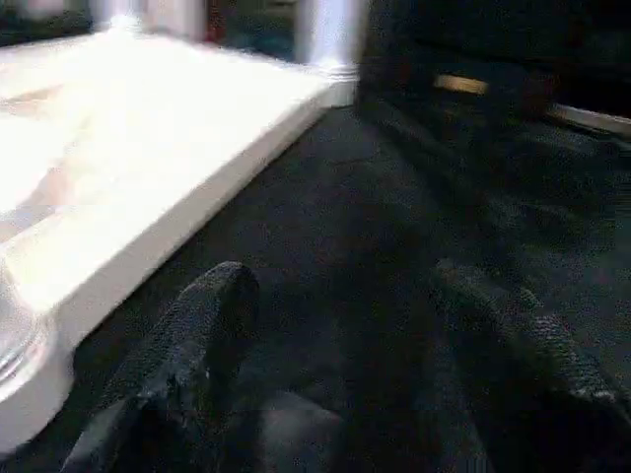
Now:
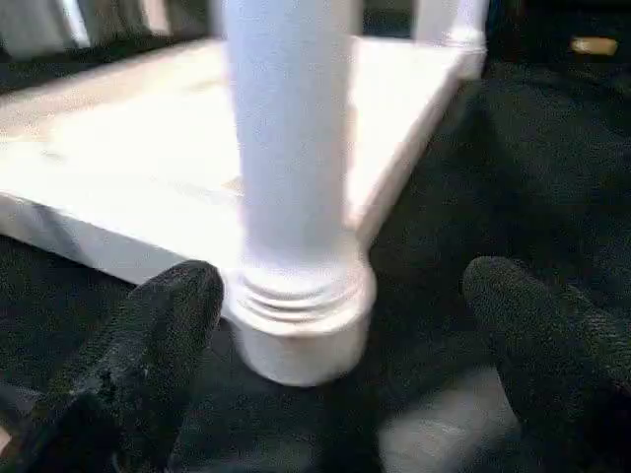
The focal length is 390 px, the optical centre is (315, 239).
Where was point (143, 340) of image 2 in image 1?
on the gripper
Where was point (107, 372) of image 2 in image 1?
on the gripper
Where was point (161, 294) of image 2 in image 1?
on the gripper
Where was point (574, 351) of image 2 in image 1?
on the gripper
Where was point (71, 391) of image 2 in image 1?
on the gripper
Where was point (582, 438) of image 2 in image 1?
on the gripper
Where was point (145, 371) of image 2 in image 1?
on the gripper
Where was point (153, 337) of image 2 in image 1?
on the gripper
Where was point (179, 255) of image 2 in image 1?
out of view
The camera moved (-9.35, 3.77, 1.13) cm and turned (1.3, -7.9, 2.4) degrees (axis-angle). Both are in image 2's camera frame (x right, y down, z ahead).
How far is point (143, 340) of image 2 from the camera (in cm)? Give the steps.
In image 1: it moves with the camera, so can't triangulate
Depth by eye ≈ 6.7 cm
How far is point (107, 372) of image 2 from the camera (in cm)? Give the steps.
In image 1: it moves with the camera, so can't triangulate
Depth by eye ≈ 6.0 cm
